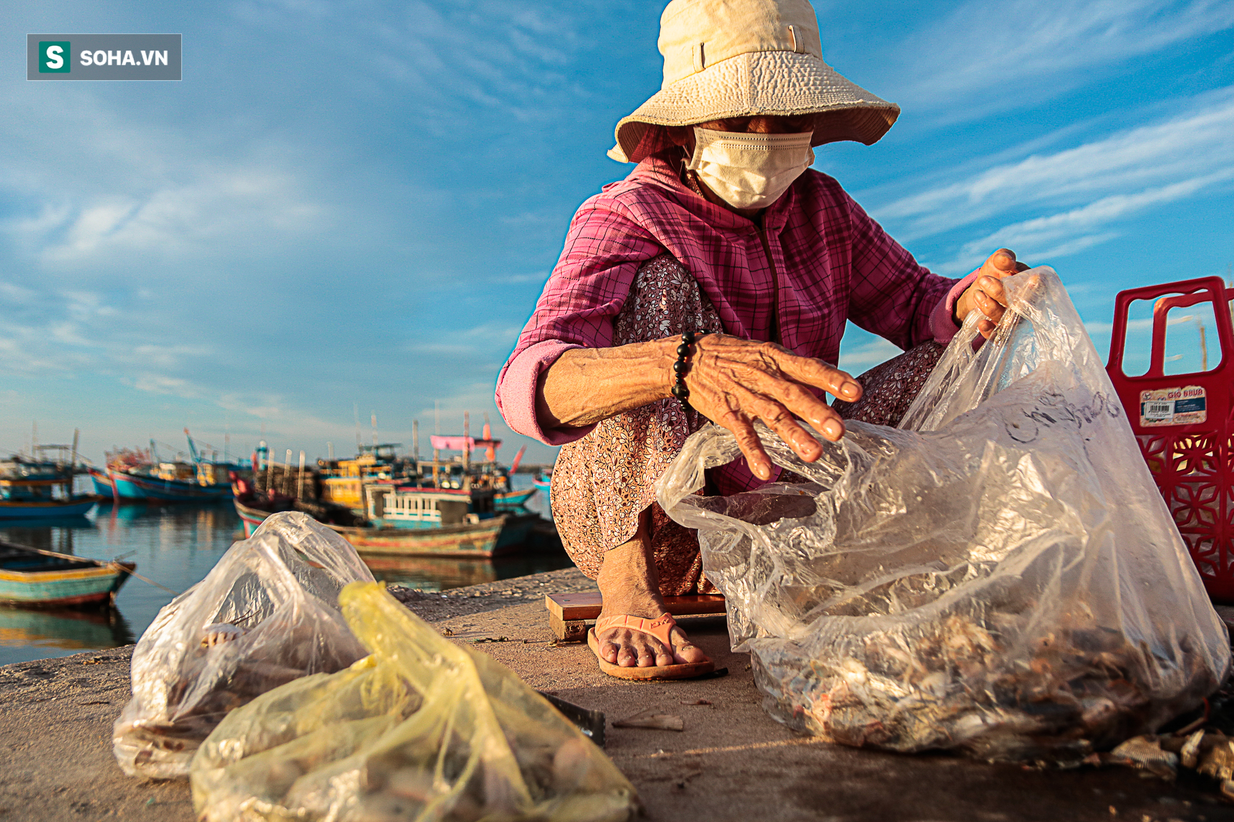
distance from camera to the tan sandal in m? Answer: 1.021 m
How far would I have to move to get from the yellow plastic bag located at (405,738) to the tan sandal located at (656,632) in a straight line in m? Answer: 0.509 m
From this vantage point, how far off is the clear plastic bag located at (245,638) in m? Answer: 0.762 m
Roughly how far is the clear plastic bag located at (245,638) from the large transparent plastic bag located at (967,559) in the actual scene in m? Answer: 0.680 m
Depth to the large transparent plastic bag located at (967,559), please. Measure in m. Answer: 0.768 m
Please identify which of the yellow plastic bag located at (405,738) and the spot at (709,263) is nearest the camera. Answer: the yellow plastic bag located at (405,738)
